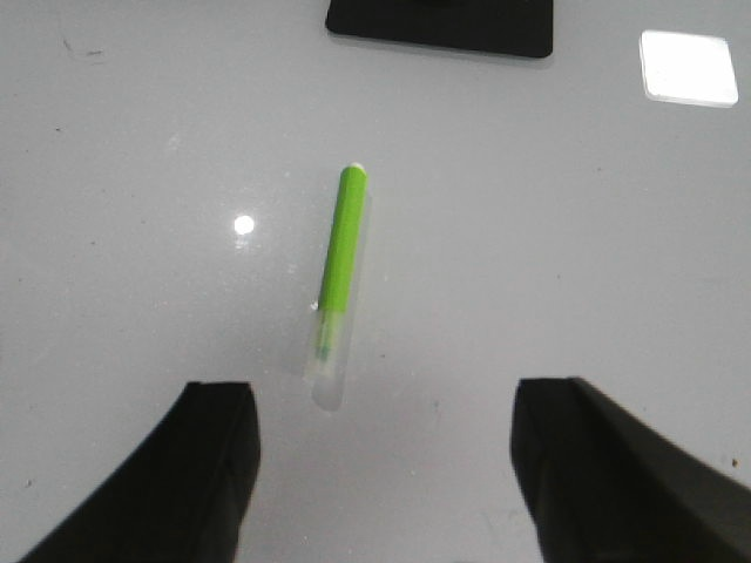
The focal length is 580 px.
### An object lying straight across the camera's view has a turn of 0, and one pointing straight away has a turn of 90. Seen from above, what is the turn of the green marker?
84°

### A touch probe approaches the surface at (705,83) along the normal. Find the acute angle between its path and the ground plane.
90°

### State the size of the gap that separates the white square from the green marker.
210 millimetres

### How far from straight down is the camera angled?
25°

